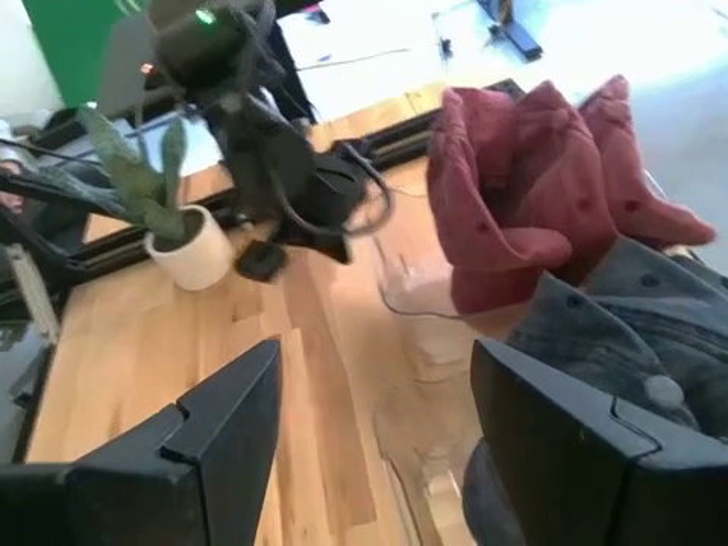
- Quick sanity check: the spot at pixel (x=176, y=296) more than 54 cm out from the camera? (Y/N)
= Y
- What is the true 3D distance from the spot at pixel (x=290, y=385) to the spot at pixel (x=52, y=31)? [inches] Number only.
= 143.3
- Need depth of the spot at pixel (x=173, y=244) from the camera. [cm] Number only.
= 66.2
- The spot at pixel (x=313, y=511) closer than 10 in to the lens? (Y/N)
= N
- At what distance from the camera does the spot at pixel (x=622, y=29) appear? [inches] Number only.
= 97.9
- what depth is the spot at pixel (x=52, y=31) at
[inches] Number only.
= 121.6
